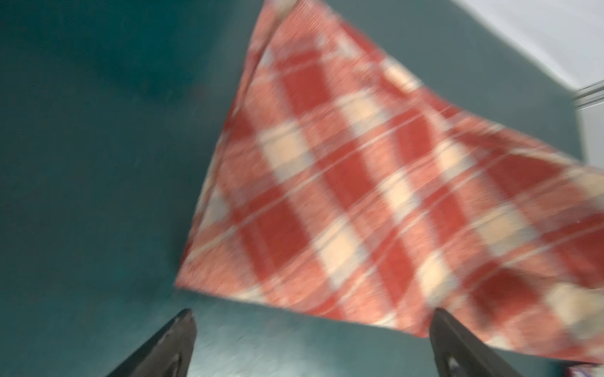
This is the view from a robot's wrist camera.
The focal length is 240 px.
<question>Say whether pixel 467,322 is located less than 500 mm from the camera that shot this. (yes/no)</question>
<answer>yes</answer>
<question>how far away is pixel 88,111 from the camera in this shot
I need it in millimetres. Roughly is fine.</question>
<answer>about 174 mm</answer>
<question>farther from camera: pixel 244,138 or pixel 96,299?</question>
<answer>pixel 244,138</answer>
